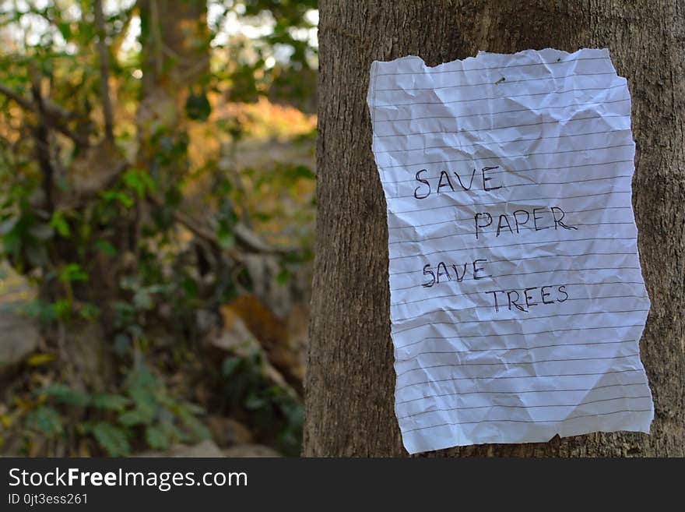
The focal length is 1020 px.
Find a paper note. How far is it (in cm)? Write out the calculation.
Location: (511, 248)
Endpoints: (492, 55), (526, 442)
Span in the image = √((526 - 492)² + (442 - 55)²) = 388 px
Physical span ≈ 17.0 cm
Depth = focal length × physical span / span in the image = 1020 × 17.0 / 388 = 44.7 cm
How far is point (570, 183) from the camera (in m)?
0.446
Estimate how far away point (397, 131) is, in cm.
45.7
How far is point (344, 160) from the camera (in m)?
0.474
